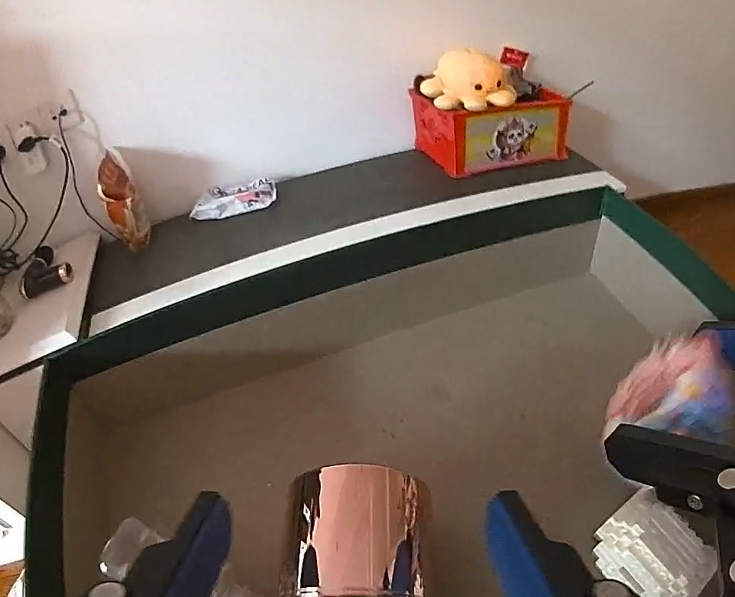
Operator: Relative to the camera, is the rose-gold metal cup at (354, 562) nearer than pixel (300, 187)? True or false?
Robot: True
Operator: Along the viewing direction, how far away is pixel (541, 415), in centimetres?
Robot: About 18.4 cm
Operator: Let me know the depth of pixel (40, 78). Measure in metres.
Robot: About 0.741 m
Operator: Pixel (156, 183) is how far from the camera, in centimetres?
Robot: About 99.1 cm
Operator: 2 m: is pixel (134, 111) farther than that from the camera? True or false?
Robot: False
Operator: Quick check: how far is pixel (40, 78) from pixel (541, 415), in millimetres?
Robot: About 1078 mm
